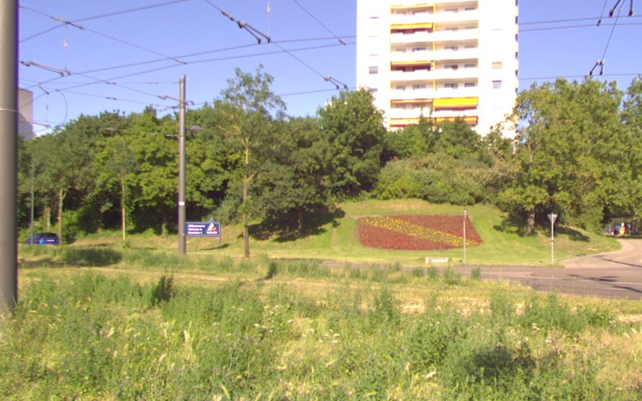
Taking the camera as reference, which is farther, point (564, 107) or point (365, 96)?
point (365, 96)

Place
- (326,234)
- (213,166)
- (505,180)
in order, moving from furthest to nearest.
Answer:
(213,166) > (505,180) > (326,234)

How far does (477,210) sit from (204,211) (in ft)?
78.9

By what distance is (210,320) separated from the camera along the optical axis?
8.07 meters

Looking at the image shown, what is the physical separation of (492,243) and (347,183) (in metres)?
13.8

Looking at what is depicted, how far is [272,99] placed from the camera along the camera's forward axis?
24828mm

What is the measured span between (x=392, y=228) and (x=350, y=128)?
30.6ft

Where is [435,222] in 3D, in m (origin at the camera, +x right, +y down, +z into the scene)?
(9.05, 1.67, 48.87)

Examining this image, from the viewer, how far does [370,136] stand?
5265cm

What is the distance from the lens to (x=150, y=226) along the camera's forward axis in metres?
63.1

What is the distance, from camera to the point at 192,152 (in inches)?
2212

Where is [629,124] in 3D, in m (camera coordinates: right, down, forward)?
(35.80, -8.63, 69.75)

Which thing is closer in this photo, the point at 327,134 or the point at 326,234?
the point at 326,234

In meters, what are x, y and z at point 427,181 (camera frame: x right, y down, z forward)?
(9.13, -1.59, 52.83)

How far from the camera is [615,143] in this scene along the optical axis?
65.6 metres

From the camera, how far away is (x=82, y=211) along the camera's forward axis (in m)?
76.2

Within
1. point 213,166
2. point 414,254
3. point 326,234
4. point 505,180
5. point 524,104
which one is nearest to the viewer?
point 414,254

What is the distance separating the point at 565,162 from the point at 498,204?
8.64 metres

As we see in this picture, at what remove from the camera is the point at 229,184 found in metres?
56.9

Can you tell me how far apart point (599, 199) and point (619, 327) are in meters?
38.2

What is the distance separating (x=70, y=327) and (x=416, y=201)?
47672 mm

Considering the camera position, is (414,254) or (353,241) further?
(353,241)

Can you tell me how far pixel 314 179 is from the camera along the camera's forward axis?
152 ft
